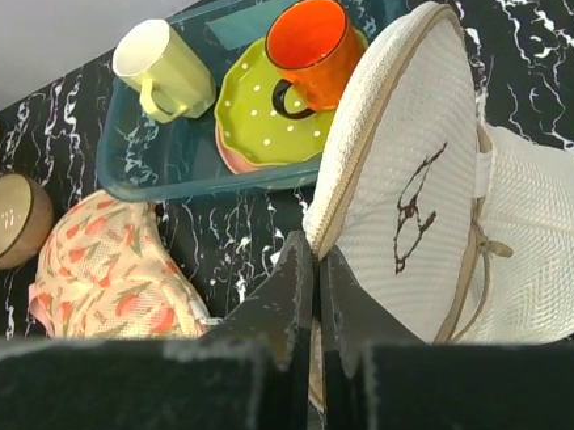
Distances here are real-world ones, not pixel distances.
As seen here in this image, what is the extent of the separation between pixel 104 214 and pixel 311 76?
30.5 cm

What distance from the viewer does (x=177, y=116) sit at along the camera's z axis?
62.2 centimetres

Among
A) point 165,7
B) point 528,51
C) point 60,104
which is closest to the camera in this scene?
point 528,51

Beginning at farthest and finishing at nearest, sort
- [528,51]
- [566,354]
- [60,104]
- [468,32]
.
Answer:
1. [60,104]
2. [468,32]
3. [528,51]
4. [566,354]

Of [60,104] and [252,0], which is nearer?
[252,0]

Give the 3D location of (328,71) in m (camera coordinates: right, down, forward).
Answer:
(0.040, -0.138, 0.487)

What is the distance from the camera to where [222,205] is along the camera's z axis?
1.981 ft

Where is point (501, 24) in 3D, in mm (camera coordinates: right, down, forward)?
(228, -203, 519)

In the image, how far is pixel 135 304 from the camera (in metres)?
0.543

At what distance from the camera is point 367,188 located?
0.147 m

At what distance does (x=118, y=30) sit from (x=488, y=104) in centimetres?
57.8

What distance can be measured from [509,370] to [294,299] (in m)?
0.061

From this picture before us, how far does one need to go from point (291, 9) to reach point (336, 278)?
46.2cm

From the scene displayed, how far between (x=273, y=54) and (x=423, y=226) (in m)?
0.359

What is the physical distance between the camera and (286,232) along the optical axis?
1.804 feet

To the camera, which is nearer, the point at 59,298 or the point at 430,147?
the point at 430,147

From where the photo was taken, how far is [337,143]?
0.430 ft

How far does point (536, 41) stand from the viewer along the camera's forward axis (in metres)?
0.494

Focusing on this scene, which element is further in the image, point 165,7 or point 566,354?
point 165,7

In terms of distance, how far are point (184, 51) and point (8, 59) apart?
38.2cm

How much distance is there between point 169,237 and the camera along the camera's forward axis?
2.044ft

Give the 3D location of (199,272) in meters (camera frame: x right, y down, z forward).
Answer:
(-0.096, 0.063, 0.583)

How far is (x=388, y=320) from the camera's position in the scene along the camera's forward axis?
0.289ft
